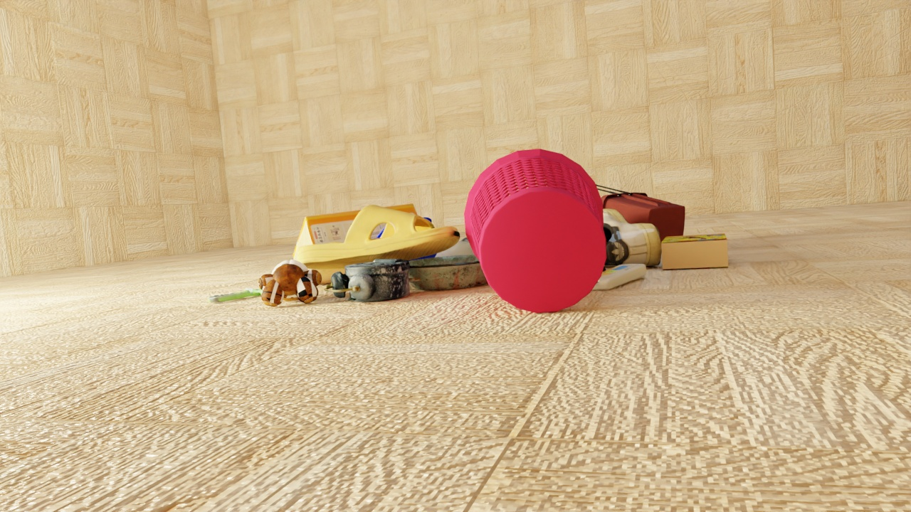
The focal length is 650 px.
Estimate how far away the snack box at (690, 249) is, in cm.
98.8
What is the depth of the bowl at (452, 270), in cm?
97.3
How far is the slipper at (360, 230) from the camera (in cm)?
95.5
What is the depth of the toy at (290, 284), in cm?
93.4
